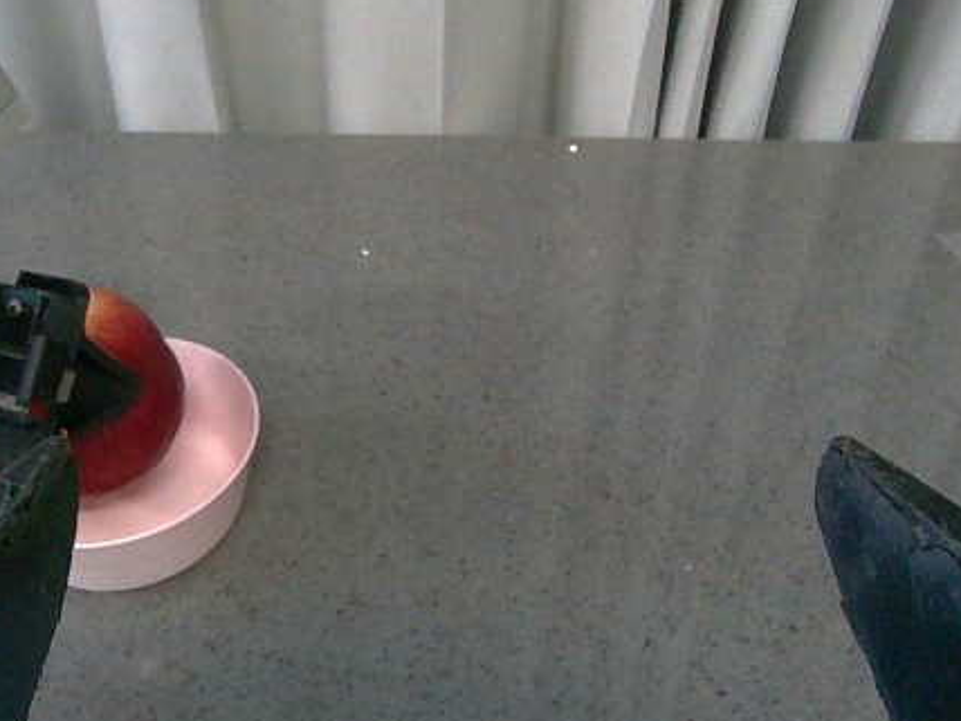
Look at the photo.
1. Work out how far left or right the apple at (131, 443) is from the claw. In cm, please. Positive means right.
-10.6
2. Along the gripper's forward direction, how far do the fingertips have left to the apple at (131, 443)? In cm, please.
19.9
